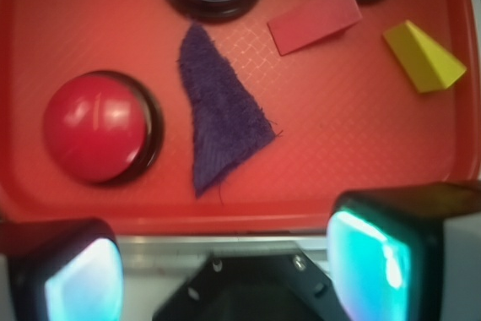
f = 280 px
Cropping away the half of the image without the flat pink-red rectangle at (315, 19), which half would be kept, left or right?
A: left
B: right
Answer: B
If the robot shifts sideways to the camera's left, does it go away from or toward the flat pink-red rectangle at (315, 19)?
A: away from
B: toward
Answer: A
If this image were projected onto a see-through screen, is the red button at (96, 127) on the right or left for viewers on the projector's side?
A: right
B: left
Answer: B
Looking from the bottom of the picture upward, is the flat pink-red rectangle at (315, 19) seen earlier than the red button at (96, 127)?
A: yes
B: no
Answer: B
After turning the picture upside down, would the yellow wedge block at (423, 57) end up nearer the bottom edge than the red button at (96, 127)?
A: no
B: yes
Answer: B
If the red button at (96, 127) slid sideways at a constant speed, which way, right or left, would get it out of the photo sooner?
A: left
B: right
Answer: A
